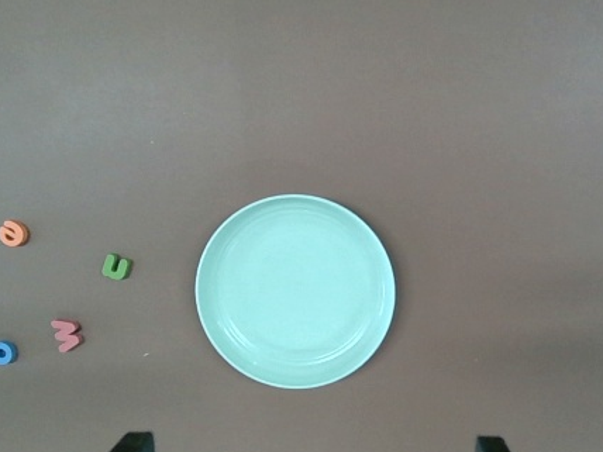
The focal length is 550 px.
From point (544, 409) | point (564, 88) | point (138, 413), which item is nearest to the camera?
point (564, 88)

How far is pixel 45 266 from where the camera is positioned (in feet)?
1.958

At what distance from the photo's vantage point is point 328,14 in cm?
53.2

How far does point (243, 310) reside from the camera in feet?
1.872

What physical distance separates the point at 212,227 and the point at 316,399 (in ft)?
0.700

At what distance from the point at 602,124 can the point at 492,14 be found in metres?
0.152

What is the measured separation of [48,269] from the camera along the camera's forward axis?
0.597m

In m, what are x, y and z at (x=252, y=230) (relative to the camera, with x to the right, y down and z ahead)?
(-0.048, 0.005, 0.557)

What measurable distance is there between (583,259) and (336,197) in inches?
10.28

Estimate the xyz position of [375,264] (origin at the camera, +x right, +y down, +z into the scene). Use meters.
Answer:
(0.075, 0.038, 0.542)

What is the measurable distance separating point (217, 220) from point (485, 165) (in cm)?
27.6

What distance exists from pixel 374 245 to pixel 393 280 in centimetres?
4.8

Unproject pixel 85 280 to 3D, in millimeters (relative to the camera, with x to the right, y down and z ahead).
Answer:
(-226, 59, 594)

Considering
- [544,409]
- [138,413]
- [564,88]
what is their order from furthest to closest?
[138,413] → [544,409] → [564,88]

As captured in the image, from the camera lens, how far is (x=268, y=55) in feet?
1.784

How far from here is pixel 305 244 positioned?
0.556m

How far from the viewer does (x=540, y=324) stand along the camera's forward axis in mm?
542

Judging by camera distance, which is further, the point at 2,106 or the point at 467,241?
the point at 2,106

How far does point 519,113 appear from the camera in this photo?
0.521 meters

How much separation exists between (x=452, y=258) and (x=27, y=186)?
1.451ft

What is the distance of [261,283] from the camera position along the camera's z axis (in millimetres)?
566

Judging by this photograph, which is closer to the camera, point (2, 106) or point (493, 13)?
point (493, 13)
